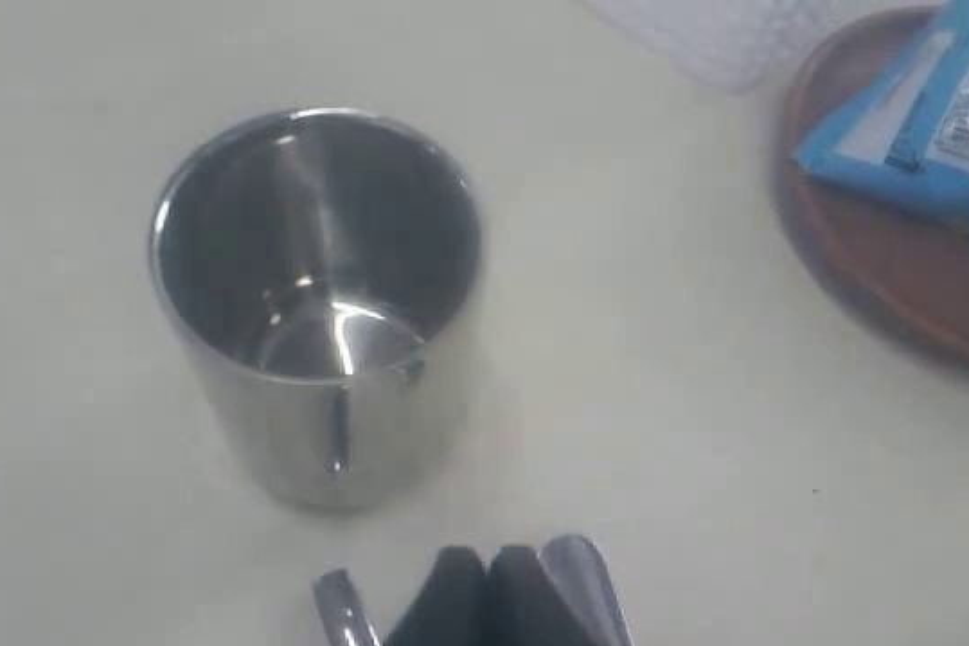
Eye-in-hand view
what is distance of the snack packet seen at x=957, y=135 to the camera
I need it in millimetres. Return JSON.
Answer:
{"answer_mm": 263}
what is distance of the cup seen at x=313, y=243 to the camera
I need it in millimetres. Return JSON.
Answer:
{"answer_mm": 217}
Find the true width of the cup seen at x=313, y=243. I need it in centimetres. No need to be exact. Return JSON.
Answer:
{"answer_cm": 6}
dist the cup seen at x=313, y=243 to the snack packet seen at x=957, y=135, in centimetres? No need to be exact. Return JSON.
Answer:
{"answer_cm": 19}
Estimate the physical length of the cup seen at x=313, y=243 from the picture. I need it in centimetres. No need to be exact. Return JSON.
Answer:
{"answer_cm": 9}
